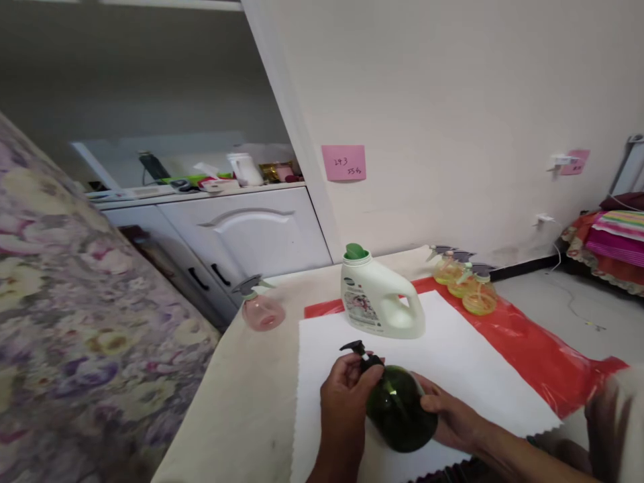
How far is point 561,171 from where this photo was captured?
74.6 cm

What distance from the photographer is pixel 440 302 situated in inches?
20.93

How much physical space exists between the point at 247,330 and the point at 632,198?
1.547 metres

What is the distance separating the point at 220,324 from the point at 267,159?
3.112ft

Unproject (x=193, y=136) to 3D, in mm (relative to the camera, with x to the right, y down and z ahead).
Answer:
(-463, -530, 992)

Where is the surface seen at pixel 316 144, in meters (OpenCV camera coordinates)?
(-0.011, -0.391, 0.687)

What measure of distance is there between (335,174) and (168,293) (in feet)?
1.928

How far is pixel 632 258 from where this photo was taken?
0.611 m

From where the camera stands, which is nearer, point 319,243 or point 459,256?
point 459,256

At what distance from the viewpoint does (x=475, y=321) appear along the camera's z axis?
1.459 feet

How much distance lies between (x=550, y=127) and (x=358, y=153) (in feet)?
2.646

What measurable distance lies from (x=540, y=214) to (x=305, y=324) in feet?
4.192

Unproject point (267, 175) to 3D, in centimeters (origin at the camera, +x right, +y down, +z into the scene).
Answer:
(-19.7, -34.0, 94.2)

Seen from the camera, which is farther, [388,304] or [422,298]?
[422,298]

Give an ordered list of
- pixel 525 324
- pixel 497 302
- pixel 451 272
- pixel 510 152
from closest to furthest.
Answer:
pixel 525 324, pixel 497 302, pixel 451 272, pixel 510 152

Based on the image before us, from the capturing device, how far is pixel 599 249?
727 mm

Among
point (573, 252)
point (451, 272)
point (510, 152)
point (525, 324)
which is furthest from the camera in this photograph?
point (573, 252)

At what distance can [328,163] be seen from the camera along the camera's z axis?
2.350 feet

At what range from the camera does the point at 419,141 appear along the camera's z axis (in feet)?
2.312

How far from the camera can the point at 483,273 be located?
1.342 feet

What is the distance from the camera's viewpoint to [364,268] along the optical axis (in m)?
0.416

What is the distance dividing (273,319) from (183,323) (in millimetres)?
179

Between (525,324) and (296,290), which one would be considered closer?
(525,324)
